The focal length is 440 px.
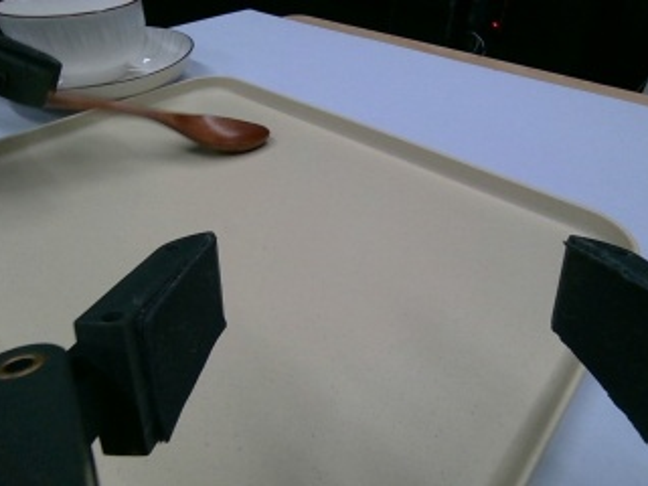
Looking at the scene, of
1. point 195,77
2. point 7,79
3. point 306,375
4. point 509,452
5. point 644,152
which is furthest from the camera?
point 195,77

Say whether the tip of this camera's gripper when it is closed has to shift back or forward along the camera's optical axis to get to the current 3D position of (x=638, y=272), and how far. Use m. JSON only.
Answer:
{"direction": "back", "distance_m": 0.036}

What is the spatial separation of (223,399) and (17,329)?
119 mm

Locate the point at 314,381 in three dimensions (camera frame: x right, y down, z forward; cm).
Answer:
(-0.4, 6.4, 20.4)

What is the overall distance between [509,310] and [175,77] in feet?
1.306

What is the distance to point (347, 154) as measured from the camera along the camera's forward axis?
1.172 feet

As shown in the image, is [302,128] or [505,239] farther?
[302,128]

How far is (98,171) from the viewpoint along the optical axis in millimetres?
342

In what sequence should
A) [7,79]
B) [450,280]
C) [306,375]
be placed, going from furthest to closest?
1. [7,79]
2. [450,280]
3. [306,375]

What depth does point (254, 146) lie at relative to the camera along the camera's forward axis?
1.189 ft

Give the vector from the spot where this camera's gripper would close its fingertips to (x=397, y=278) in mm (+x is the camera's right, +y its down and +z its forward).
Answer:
(27, 14, 141)

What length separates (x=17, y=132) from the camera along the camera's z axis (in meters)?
0.368

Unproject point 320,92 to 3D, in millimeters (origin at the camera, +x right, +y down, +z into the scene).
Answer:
(-2, -156, 455)

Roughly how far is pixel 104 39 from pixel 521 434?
48.8 centimetres

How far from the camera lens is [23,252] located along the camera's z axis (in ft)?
0.902

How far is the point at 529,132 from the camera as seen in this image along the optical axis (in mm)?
389

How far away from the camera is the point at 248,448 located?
0.182 metres

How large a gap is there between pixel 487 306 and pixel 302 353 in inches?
4.05

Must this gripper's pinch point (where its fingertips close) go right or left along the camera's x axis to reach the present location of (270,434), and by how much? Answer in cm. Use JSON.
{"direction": "left", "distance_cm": 3.8}

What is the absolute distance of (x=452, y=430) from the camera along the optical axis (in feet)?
0.604

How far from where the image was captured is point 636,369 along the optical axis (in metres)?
0.073

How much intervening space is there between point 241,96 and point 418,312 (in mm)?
308

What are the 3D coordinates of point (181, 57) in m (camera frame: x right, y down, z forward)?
(-0.143, -0.187, 0.452)

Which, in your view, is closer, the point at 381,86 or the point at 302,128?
the point at 302,128

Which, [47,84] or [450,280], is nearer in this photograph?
[450,280]

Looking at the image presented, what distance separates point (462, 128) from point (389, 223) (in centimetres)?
16.2

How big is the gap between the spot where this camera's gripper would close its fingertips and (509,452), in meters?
0.118
